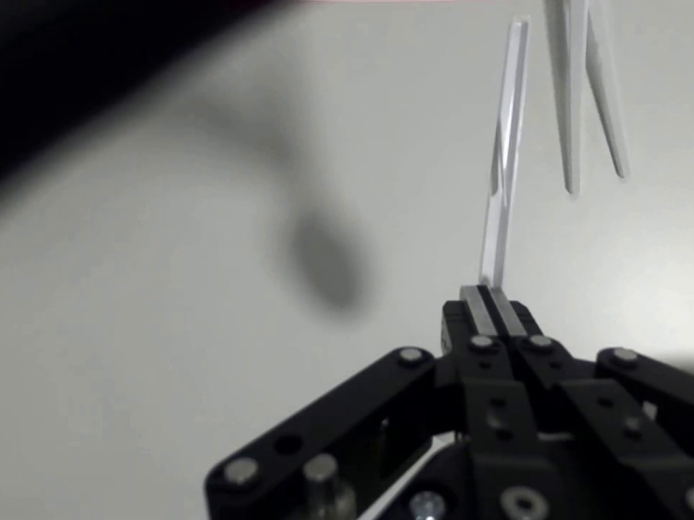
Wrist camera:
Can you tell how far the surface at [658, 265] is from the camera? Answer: 0.252 meters.
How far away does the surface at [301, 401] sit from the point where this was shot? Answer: 0.282 meters.
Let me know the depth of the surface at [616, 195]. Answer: 0.244 meters.
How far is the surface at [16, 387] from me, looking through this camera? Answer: 0.286 meters.
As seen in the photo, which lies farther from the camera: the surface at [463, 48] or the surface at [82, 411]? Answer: The surface at [82, 411].
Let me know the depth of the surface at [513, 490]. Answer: 0.071 meters.
